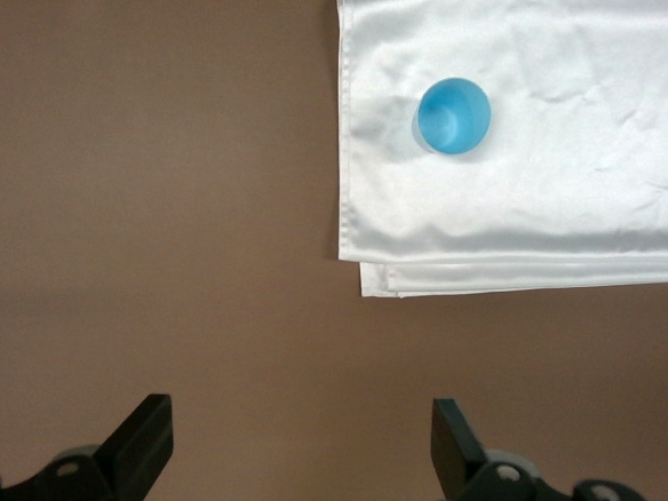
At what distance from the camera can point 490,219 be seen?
539 mm

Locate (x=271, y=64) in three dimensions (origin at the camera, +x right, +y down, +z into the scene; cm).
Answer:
(-7.3, -21.8, 51.7)

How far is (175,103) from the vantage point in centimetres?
52.1

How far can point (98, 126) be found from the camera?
52.3 centimetres

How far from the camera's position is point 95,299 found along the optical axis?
0.551 m

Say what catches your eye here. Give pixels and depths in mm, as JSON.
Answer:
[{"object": "cup", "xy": [454, 117], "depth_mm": 522}]

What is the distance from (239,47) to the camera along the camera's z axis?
51.4 cm

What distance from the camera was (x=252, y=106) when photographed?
523mm

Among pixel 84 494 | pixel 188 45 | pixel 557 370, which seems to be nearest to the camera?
pixel 84 494

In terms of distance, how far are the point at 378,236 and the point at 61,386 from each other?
45.0 cm

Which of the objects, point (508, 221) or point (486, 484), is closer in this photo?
point (486, 484)

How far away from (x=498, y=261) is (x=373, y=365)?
20.3cm

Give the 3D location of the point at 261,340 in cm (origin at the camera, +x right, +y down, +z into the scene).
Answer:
(-9.2, 11.4, 56.2)

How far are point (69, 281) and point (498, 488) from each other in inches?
22.84

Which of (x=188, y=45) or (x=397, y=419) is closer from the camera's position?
(x=188, y=45)

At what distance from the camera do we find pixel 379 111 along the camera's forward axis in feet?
1.713

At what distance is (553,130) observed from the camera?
0.529 meters

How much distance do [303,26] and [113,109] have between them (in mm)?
244
